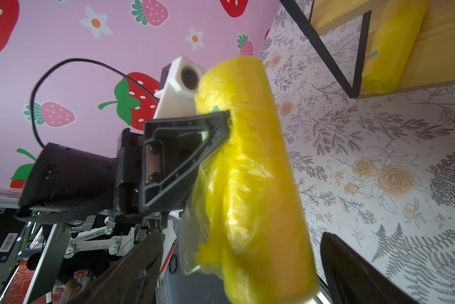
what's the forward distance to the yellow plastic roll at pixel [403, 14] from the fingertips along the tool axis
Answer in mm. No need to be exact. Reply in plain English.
The yellow plastic roll at pixel [403, 14] lies ahead of the gripper tips, along the gripper axis, by 245 mm.
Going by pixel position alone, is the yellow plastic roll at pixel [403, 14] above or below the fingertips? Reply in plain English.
In the photo, the yellow plastic roll at pixel [403, 14] is above the fingertips.
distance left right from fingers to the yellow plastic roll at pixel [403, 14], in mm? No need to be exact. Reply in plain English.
The arm's lateral step to align the jaws with the yellow plastic roll at pixel [403, 14] is 239 mm right.
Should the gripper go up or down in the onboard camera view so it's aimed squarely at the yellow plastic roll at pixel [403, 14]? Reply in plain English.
In this camera frame, the fingers aim at the yellow plastic roll at pixel [403, 14] once they move up.
